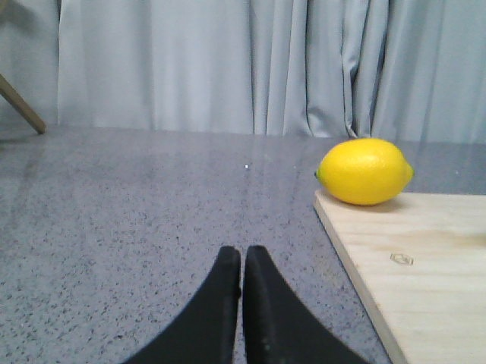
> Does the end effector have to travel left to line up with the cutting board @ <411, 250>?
no
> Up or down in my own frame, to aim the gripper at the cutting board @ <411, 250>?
down
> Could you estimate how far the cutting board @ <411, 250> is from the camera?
31 cm
